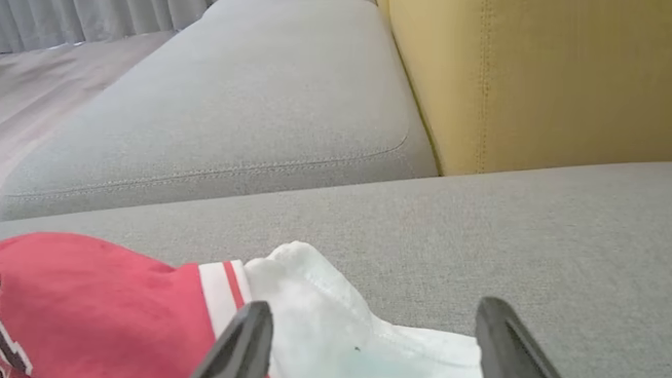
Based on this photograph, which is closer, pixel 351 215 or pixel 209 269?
pixel 209 269

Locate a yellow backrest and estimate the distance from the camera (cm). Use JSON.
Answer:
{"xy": [582, 9], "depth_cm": 46.8}

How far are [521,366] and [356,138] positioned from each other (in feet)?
1.81

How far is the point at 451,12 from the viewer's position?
55.0 centimetres

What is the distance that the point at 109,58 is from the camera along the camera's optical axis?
10.276 feet

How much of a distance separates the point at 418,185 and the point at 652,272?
0.19 metres

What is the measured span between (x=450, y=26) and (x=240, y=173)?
0.28 meters

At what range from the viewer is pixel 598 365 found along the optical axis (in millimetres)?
221

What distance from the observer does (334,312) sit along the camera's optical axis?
8.65 inches

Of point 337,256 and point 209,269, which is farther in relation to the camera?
point 337,256

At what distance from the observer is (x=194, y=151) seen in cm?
63.2

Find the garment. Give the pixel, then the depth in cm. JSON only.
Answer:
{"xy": [99, 326], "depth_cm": 18.0}

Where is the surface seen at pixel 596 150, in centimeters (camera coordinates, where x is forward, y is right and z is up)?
(52.3, 27.1, 4.1)

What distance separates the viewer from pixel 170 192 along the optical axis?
609 millimetres

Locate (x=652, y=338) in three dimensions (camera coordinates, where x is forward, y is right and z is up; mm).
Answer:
(232, 157, -73)

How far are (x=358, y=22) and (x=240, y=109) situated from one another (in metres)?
0.60

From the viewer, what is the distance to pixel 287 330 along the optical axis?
0.21m

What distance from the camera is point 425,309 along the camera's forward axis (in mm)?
268

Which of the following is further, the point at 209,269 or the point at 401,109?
the point at 401,109
